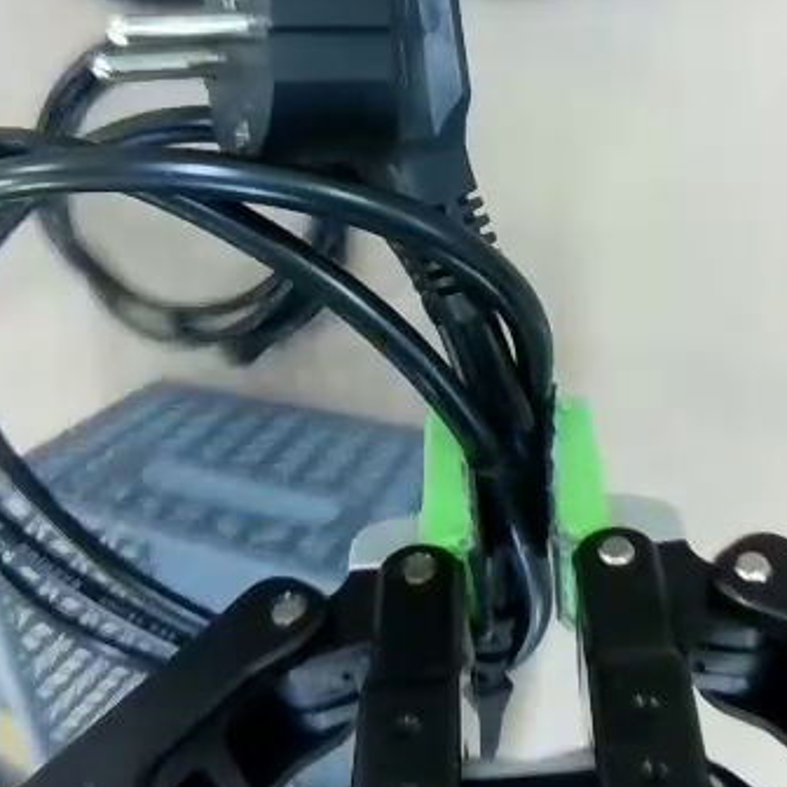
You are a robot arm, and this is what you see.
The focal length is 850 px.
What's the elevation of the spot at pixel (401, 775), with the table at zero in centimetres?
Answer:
27.2
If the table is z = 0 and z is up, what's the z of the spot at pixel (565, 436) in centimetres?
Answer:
20.0
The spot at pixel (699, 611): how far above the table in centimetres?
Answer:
23.6
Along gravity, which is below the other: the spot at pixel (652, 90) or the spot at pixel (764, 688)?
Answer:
spot at pixel (652, 90)
